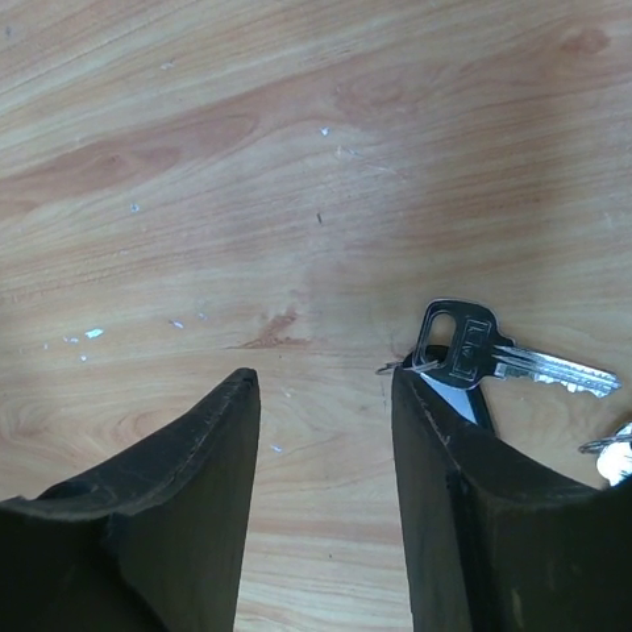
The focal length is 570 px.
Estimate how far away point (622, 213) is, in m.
0.13
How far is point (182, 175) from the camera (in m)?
0.17
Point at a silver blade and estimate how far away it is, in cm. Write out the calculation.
Location: (523, 362)
Edge pixels: (498, 361), (619, 384)
Size in the image = sqrt((619 - 498)^2 + (384 - 361)^2) = 123 px
Actual size ≈ 3.1 cm
Depth = focal length * actual size / size in the image = 570 * 3.1 / 123 = 14.4 cm
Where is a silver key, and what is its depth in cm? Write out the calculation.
Location: (485, 354)
Edge pixels: (421, 332), (617, 389)
Size in the image = sqrt((617 - 421)^2 + (389 - 332)^2) = 204 px
Actual size ≈ 5.3 cm
Depth = focal length * actual size / size in the image = 570 * 5.3 / 204 = 14.8 cm
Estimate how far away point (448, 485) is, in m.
0.08
